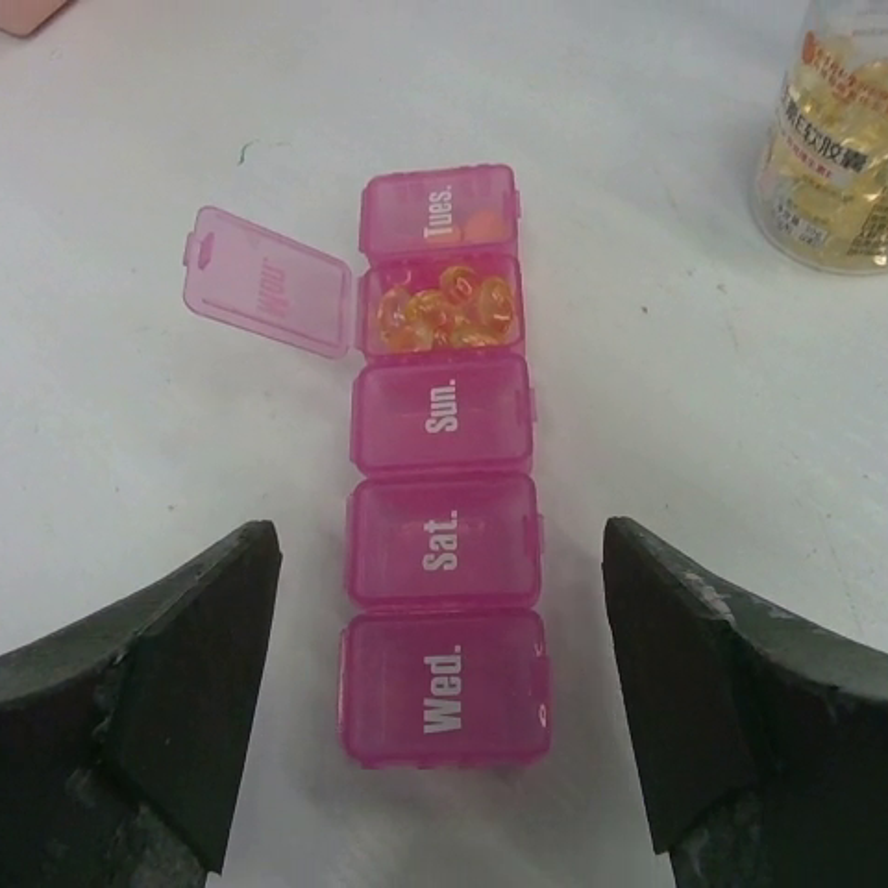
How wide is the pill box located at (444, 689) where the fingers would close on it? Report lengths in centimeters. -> 2.6cm
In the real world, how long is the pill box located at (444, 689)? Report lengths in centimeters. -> 3.9cm
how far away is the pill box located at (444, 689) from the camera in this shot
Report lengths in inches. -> 5.2in
